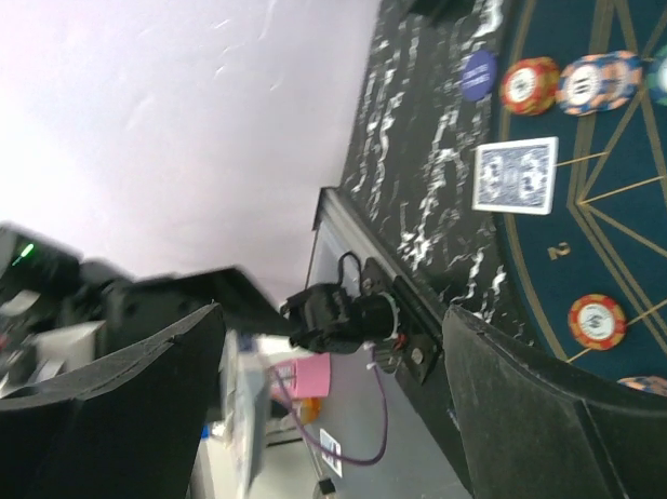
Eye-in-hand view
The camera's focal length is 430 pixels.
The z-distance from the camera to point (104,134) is 62 centimetres.
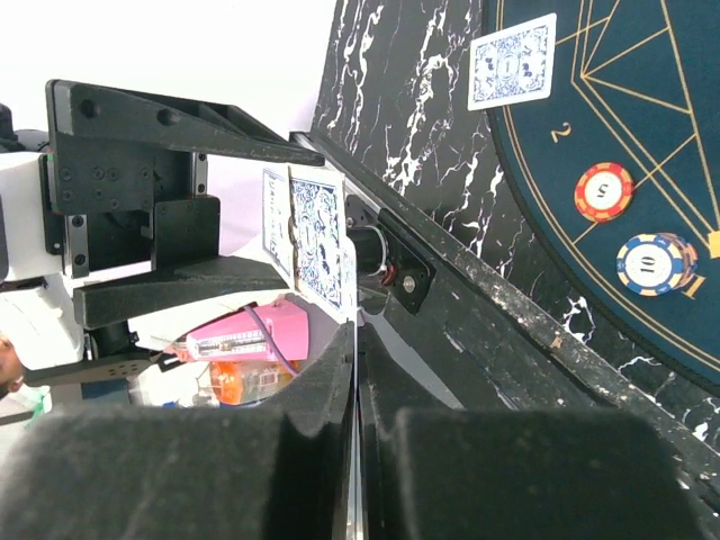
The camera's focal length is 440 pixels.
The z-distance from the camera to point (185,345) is 74 centimetres.
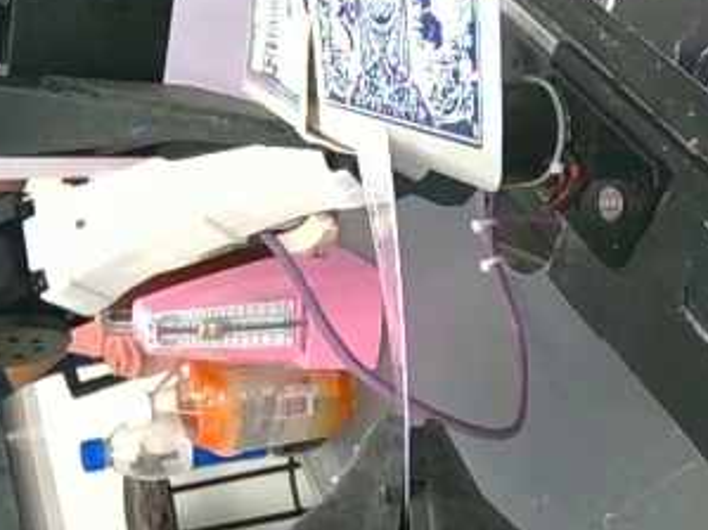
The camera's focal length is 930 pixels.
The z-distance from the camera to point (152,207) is 52 centimetres.
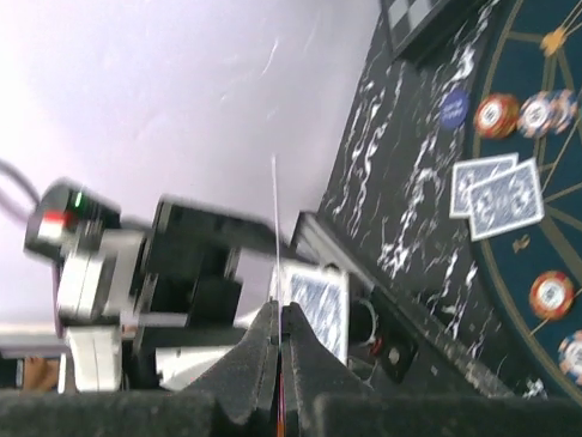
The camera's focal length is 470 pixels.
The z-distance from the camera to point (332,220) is 84 centimetres.
